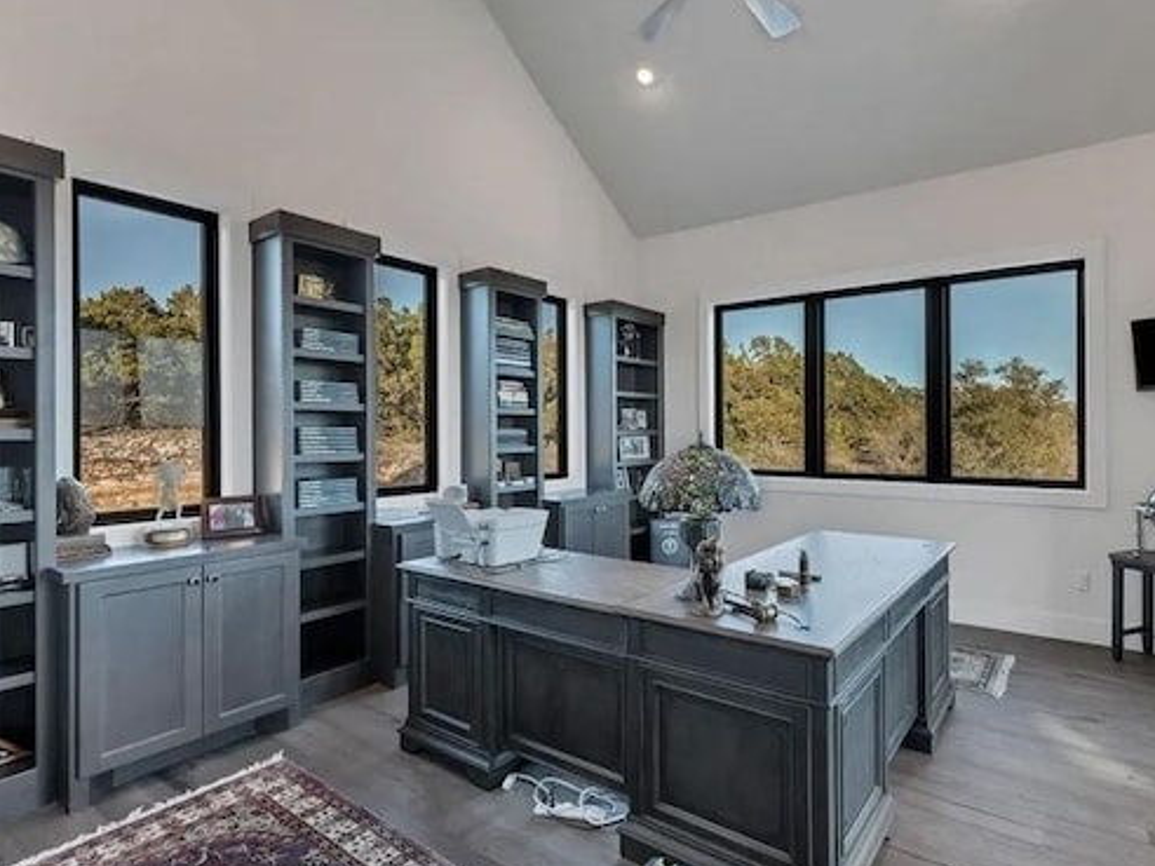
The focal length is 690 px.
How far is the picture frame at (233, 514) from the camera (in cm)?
332.6
